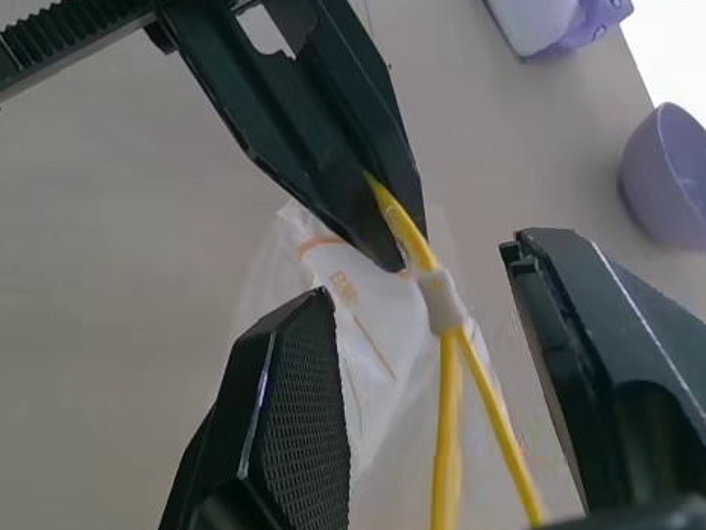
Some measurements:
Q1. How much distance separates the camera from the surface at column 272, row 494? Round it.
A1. 7 centimetres

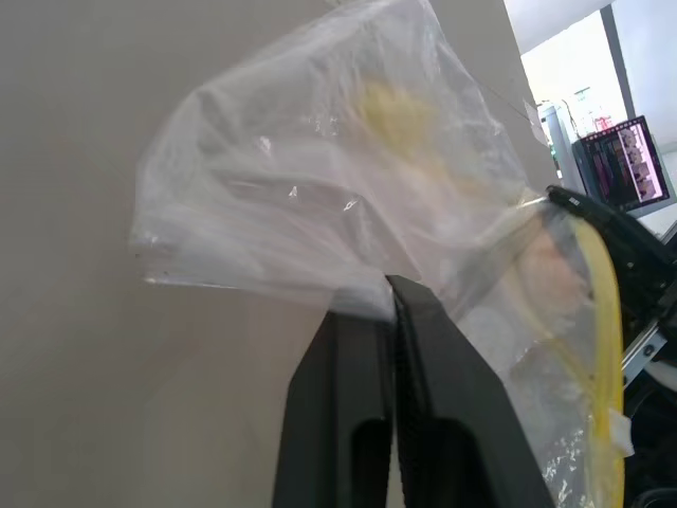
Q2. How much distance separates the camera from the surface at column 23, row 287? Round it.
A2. 10 centimetres

